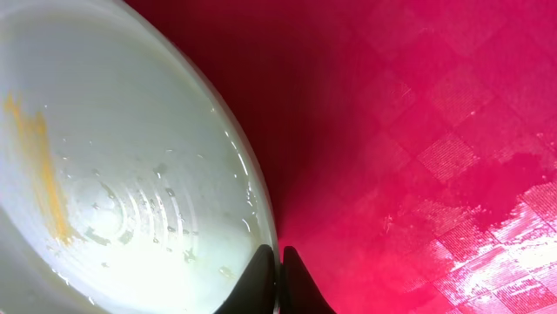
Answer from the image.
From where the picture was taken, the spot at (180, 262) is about 12.6cm away.
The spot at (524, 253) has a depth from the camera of 8.6cm.
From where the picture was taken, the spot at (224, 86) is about 9.9cm away.
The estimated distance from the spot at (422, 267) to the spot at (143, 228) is 11.4cm.
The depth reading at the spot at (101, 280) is 14.5cm.
